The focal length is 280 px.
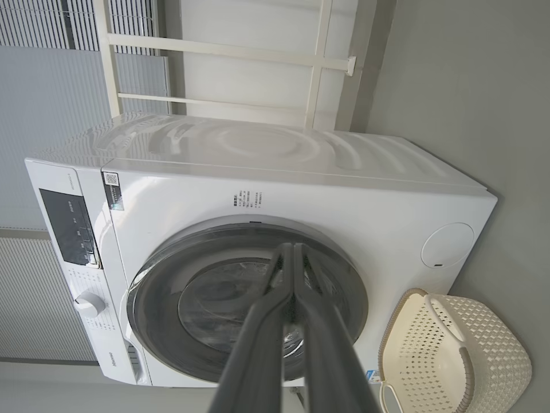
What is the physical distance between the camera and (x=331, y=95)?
1.056 metres

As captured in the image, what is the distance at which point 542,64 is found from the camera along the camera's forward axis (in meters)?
0.406

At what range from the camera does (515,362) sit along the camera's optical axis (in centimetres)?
37.9

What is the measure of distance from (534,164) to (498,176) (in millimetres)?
66

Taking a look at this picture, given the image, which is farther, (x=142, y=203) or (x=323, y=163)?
(x=323, y=163)

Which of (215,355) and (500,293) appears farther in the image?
(215,355)

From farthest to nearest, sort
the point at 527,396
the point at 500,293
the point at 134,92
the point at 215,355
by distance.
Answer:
the point at 134,92
the point at 215,355
the point at 500,293
the point at 527,396

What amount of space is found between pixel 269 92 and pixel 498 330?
3.112 ft

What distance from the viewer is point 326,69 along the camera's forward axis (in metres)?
1.010

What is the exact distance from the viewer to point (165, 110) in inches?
41.00

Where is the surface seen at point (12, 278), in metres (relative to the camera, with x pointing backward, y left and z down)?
(-1.355, 1.271, 0.349)

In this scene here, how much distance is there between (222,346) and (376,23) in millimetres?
1048

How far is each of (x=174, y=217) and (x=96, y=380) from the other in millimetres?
1767

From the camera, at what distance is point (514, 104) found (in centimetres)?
45.9

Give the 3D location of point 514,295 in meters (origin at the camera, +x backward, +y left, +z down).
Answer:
(-0.441, -0.394, 0.146)

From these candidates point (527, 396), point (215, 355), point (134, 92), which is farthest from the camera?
point (134, 92)

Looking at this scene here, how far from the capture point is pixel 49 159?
425 millimetres

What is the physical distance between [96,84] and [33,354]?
159.9cm

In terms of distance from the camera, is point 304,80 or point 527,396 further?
point 304,80

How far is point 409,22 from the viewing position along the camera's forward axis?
2.735 feet

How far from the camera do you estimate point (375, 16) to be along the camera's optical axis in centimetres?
88.6

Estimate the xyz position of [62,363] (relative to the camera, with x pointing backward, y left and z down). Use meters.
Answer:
(-1.627, 1.236, 0.916)

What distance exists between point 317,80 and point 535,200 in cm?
75.3
